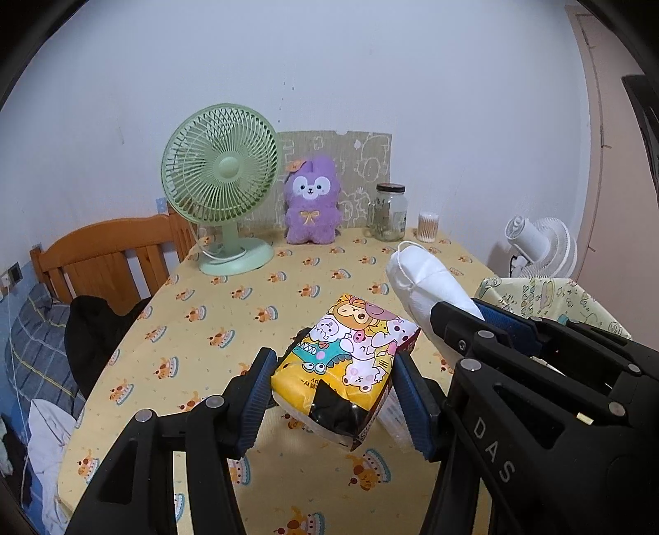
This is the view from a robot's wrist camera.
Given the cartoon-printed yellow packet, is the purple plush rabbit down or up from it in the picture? up
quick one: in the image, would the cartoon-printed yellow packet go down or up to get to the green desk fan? up
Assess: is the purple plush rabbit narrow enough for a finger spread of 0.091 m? Nope
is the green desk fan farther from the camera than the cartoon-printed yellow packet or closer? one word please farther
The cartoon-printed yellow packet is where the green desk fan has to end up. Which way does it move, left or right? right
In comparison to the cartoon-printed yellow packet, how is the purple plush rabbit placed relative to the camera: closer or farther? farther
